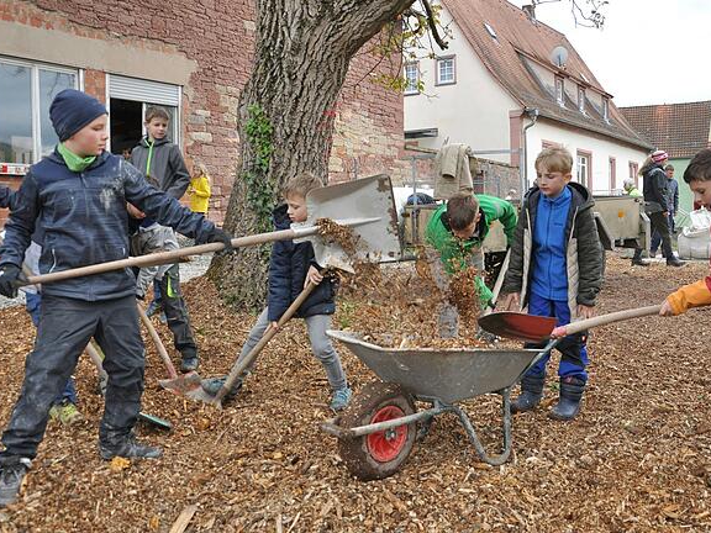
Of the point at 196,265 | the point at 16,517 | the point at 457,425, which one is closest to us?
the point at 16,517

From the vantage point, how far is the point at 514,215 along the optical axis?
481 centimetres

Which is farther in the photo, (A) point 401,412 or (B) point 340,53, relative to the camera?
(B) point 340,53

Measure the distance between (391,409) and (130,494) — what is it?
3.88ft

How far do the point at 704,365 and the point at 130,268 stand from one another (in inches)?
163

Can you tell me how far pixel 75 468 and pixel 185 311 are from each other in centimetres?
170

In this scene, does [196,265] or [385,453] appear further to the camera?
[196,265]

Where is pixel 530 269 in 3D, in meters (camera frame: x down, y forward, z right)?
(0.02, 4.04, 0.99)

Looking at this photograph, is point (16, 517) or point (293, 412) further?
point (293, 412)

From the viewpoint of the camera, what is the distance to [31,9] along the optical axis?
28.4ft

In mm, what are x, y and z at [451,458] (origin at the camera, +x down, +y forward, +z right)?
(906, 3341, 451)

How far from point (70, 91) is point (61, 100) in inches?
2.6

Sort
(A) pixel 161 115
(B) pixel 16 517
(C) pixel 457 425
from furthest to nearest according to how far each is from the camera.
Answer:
(A) pixel 161 115 > (C) pixel 457 425 > (B) pixel 16 517

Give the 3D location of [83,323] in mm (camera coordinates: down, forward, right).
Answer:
(251, 3063, -1190)

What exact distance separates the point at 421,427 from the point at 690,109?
40350 millimetres

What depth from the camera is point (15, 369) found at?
472cm

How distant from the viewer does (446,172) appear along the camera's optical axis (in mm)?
9823

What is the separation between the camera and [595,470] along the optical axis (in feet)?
10.7

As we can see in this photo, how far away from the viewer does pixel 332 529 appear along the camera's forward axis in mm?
2737

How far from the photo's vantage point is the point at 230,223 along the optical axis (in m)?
6.51

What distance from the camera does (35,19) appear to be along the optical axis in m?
8.69

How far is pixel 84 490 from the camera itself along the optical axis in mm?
3005

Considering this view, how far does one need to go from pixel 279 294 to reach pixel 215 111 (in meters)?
7.55
